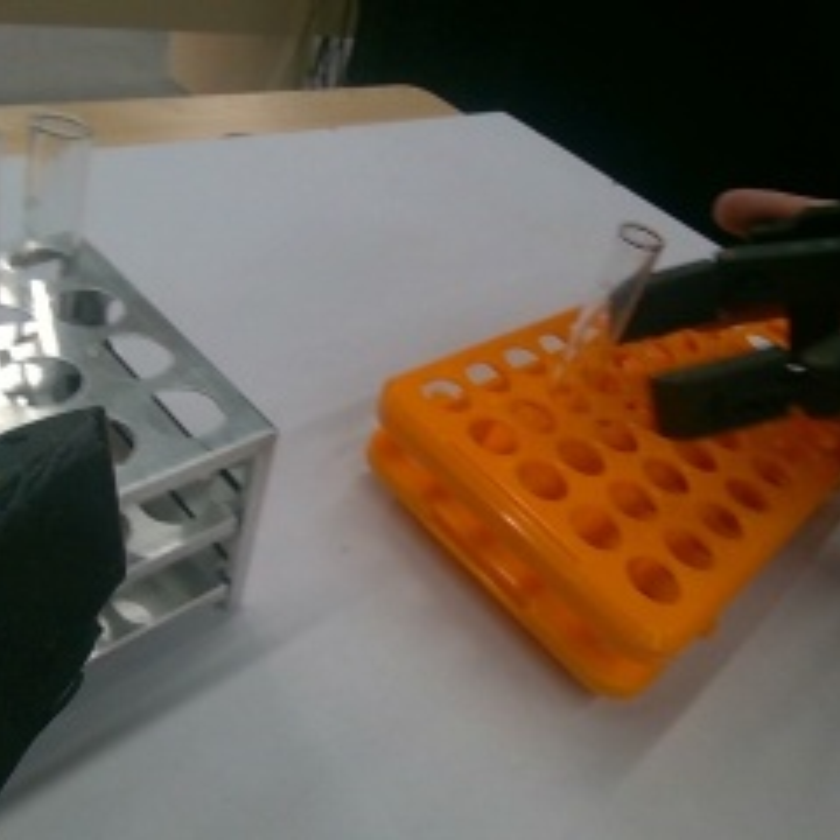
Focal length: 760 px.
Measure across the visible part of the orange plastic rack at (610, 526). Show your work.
Actual size ≈ 12.2 cm
Edge pixels: (510, 333), (750, 573)
Size in pixels = sqrt((750 - 510)^2 + (573 - 333)^2) = 339 px
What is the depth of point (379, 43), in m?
1.47
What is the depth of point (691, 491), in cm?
25.8
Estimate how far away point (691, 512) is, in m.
0.25
